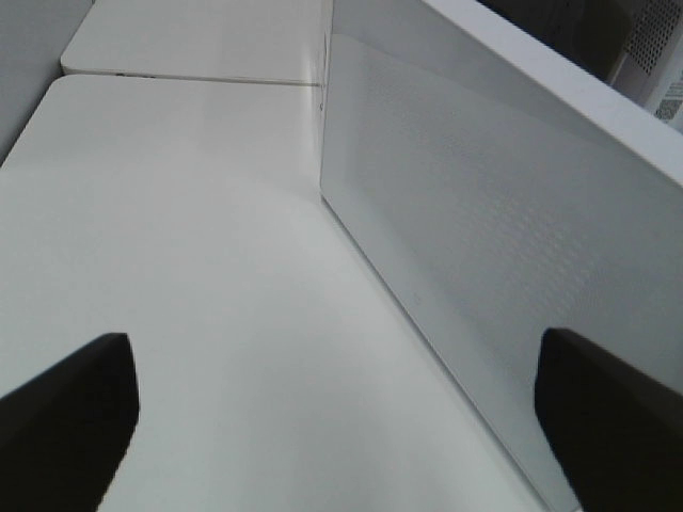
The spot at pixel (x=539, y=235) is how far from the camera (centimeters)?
29.0 centimeters.
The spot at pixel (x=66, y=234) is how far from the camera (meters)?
0.501 meters.
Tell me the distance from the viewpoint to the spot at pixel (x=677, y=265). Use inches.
8.9 inches.
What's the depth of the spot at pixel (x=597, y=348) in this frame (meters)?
0.105 meters.
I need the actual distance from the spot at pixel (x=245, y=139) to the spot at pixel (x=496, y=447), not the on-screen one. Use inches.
16.5 inches.
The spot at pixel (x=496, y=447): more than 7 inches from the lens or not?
Yep.
